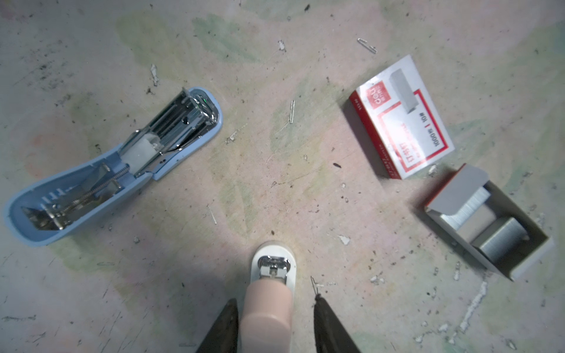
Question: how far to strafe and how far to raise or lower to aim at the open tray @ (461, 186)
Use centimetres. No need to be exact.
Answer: 10cm right; 4cm up.

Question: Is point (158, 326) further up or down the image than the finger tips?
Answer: Down.

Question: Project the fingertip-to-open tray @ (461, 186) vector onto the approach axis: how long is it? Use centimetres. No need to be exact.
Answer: 3cm.

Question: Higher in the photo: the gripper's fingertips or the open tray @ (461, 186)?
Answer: The open tray @ (461, 186).

